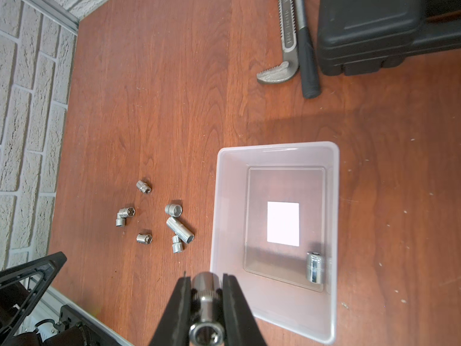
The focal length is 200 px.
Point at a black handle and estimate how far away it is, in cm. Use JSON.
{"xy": [306, 55], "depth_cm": 24.0}
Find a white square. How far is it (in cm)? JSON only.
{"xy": [282, 212], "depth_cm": 24.2}
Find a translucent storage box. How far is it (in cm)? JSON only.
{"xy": [276, 183], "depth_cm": 24.9}
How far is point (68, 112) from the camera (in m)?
0.607
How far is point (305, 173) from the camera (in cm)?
23.3
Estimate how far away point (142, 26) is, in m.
0.458
